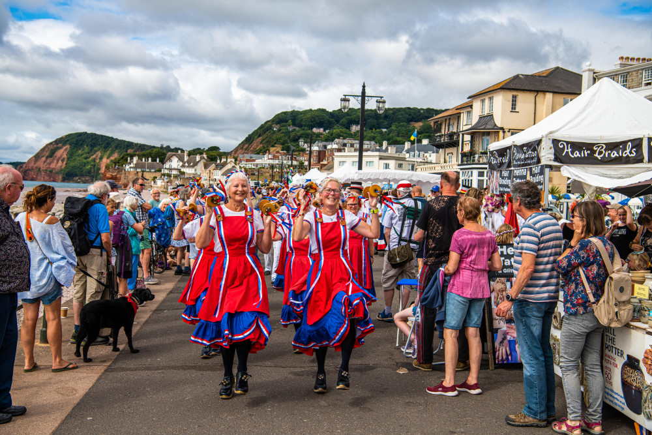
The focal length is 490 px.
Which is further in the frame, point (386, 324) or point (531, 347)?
point (386, 324)

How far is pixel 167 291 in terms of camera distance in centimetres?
973

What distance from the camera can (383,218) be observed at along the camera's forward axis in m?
8.41

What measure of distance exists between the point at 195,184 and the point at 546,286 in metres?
5.36

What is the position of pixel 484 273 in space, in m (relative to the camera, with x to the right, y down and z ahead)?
(1.44, 0.51, 4.42)

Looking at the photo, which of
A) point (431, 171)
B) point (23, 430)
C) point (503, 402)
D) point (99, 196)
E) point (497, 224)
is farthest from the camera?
point (431, 171)

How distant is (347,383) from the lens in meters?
4.57

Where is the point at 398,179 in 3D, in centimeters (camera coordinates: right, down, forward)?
(259, -138, 1750)

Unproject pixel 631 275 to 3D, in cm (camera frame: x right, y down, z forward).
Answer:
(258, 49, 411)

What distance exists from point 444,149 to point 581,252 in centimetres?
5544

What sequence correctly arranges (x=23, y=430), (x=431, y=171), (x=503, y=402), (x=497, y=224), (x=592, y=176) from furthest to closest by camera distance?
(x=431, y=171)
(x=497, y=224)
(x=592, y=176)
(x=503, y=402)
(x=23, y=430)

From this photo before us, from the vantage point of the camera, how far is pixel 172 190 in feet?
38.8

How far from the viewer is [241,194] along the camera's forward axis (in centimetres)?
444

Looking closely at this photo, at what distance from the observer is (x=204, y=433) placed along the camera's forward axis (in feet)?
12.1

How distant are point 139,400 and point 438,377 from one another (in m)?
2.93

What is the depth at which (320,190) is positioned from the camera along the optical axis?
4.87 m

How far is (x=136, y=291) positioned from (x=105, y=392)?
6.24ft

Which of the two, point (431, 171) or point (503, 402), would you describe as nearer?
point (503, 402)

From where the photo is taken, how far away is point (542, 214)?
388 centimetres

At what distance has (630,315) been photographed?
3.60m

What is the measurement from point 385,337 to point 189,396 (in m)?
2.97

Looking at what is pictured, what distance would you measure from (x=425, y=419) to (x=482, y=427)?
17.8 inches
